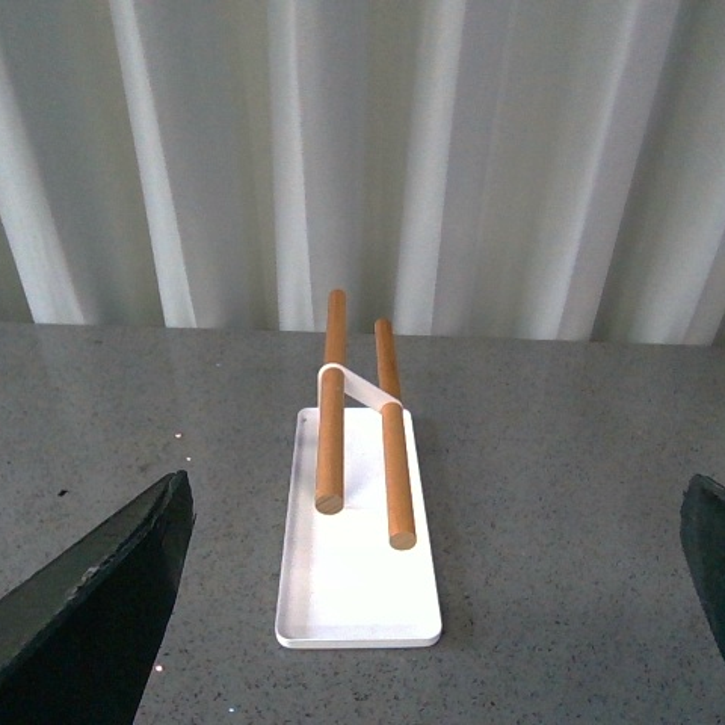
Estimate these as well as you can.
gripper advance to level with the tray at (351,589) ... 205 mm.
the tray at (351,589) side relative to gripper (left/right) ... Left.
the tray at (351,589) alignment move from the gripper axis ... Left: 25 mm, down: 266 mm.
